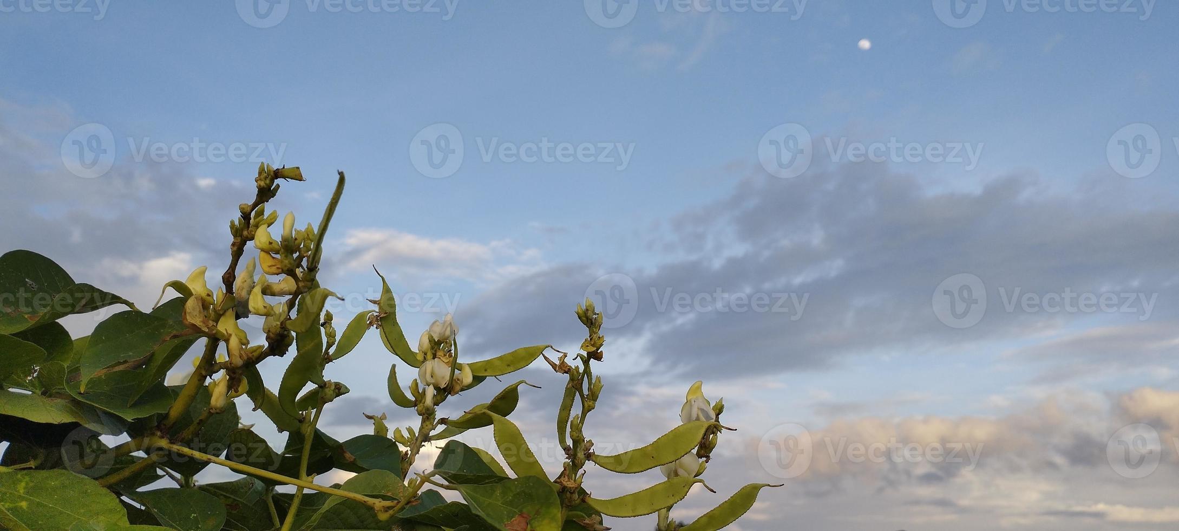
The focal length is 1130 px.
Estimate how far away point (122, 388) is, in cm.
59.6
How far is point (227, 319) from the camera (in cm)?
56.9
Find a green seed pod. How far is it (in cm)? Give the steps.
Pixel: (657, 449)
Edge pixels: (603, 467), (714, 425)
Size in the image = sqrt((714 - 603)**2 + (467 - 425)**2) = 119 px
True size ~ 6.4 cm
Depth = focal length * true size / size in the image = 1130 * 6.4 / 119 = 60.8 cm
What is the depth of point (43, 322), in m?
0.61
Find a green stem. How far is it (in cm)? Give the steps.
Pixel: (273, 476)
Edge pixels: (157, 442), (393, 504)
Size in the image = sqrt((393 - 157)**2 + (504 - 442)**2) = 244 px
True size ~ 12.2 cm
Depth = focal length * true size / size in the image = 1130 * 12.2 / 244 = 56.5 cm
